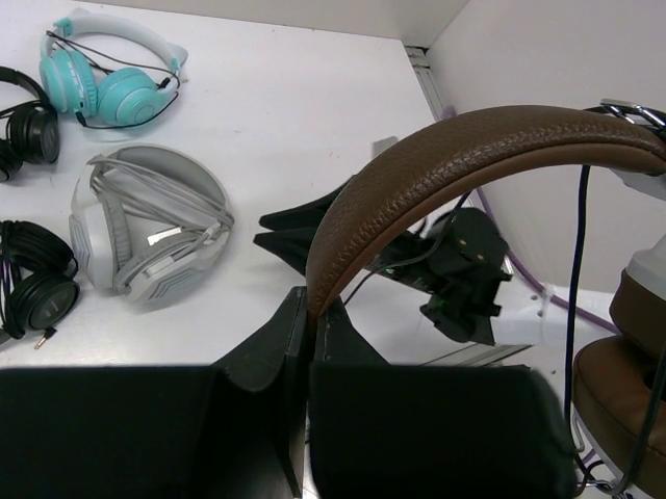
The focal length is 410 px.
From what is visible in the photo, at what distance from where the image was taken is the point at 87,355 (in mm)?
483

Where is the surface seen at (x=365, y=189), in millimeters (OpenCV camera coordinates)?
(9, -17, 110)

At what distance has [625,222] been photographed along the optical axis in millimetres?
702

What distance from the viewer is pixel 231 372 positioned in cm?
7.5

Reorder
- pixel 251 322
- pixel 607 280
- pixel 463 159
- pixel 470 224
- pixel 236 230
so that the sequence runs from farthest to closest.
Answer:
pixel 607 280
pixel 236 230
pixel 251 322
pixel 470 224
pixel 463 159

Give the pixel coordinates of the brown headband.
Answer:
(468, 146)

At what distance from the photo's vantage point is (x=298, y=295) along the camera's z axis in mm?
136

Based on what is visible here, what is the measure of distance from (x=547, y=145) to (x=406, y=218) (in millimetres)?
37

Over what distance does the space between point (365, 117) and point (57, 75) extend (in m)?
0.515

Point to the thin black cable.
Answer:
(571, 301)

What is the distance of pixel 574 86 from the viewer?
732 millimetres

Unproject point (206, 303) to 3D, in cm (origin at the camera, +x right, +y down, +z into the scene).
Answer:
(-17.4, 6.9, 56.3)

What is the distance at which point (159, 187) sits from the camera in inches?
20.71

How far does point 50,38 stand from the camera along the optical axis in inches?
21.75

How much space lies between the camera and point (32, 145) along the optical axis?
48.6 centimetres

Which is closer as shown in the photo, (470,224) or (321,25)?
(470,224)

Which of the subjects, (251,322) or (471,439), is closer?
(471,439)

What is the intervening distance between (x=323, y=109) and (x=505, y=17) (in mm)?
434

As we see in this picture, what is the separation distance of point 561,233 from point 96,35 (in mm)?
880
